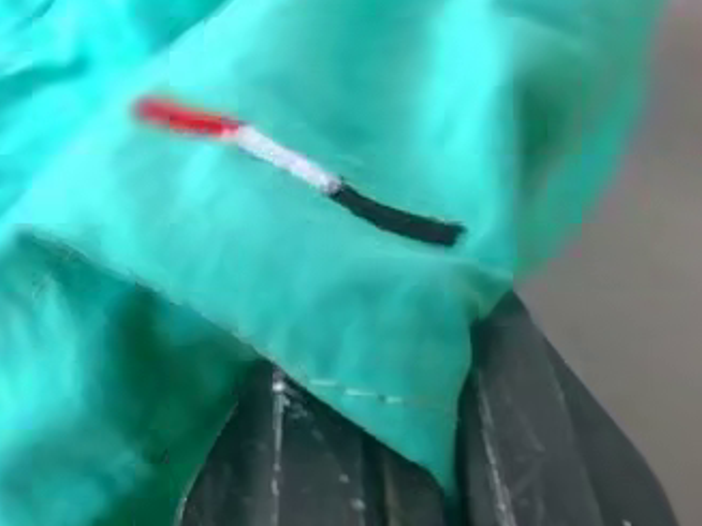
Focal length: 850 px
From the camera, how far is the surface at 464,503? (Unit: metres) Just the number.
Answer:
0.06
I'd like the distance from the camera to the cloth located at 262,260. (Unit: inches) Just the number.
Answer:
3
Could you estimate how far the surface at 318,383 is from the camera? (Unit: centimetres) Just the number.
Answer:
6
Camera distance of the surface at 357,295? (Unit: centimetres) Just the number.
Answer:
7
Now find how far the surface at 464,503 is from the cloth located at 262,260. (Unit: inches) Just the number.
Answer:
1
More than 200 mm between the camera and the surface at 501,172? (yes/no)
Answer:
No
